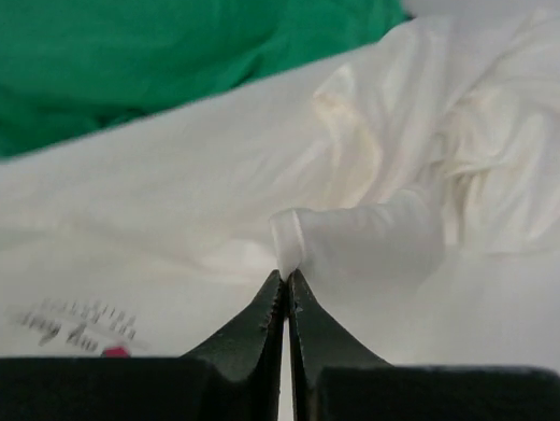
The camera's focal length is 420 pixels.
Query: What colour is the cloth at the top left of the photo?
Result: The cloth at the top left is green.
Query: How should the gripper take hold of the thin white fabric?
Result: Pinch a raised fold gently.
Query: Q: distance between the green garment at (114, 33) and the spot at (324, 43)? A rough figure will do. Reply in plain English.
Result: It comes to 182 mm.
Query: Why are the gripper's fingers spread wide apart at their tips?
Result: They aren't spread apart; the tips are close together.
